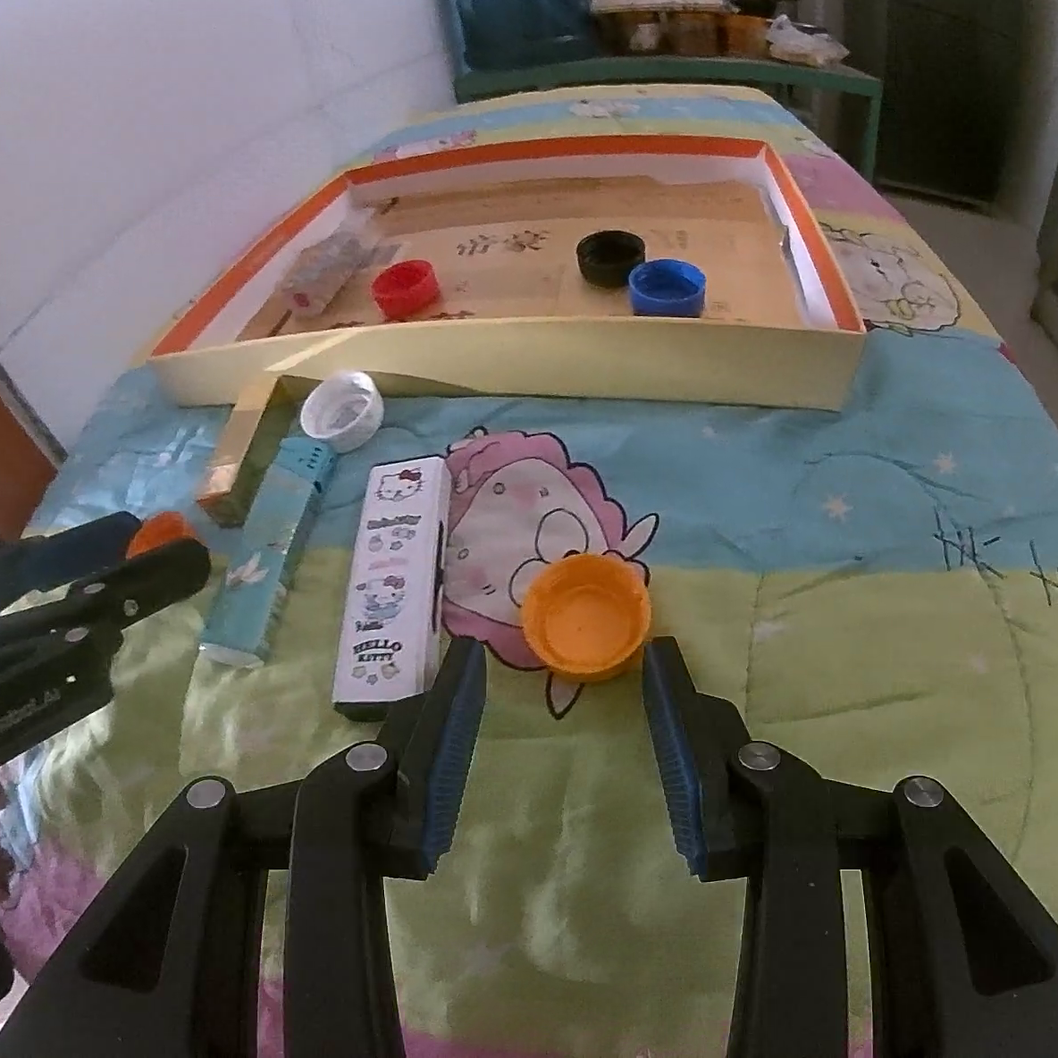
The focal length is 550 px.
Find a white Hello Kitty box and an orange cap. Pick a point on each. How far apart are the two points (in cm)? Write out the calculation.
White Hello Kitty box: at (387, 660), depth ~ 12.4 cm
Orange cap: at (585, 612), depth ~ 13.3 cm
Gap across the image ~ 4.9 cm
Depth gap = 13.3 - 12.4 = 0.9 cm
Straight-line distance = sqrt(gap across the image**2 + depth gap**2) = sqrt(4.9**2 + 0.9**2) = 5.0 cm
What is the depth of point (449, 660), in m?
0.10
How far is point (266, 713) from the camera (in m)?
0.13
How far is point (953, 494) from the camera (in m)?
0.15
